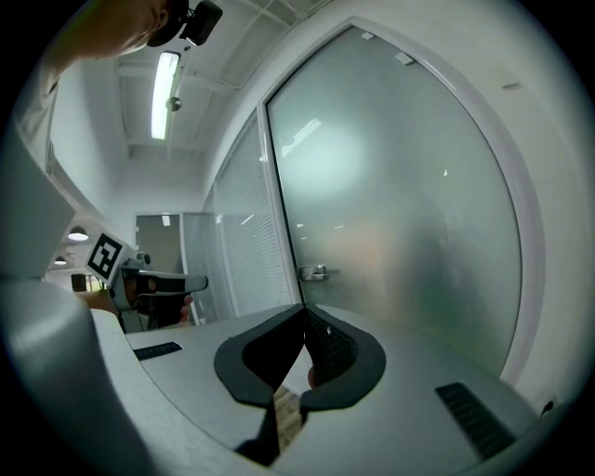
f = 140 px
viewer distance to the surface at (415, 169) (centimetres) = 35.2
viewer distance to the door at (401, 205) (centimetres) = 39.6
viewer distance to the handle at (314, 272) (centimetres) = 64.5
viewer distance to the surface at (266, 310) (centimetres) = 86.6
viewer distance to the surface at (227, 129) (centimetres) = 142.1
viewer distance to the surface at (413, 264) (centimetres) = 37.5
